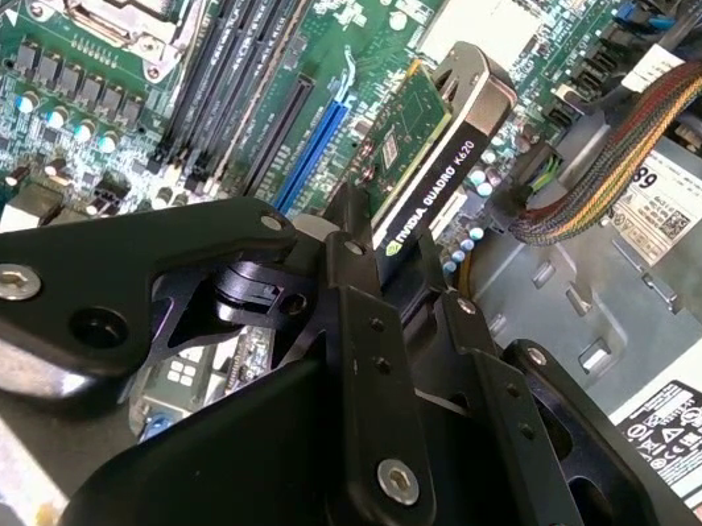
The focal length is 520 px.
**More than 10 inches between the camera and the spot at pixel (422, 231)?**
no

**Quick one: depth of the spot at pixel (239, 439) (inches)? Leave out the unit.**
2.7

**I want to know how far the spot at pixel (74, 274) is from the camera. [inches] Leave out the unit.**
2.8

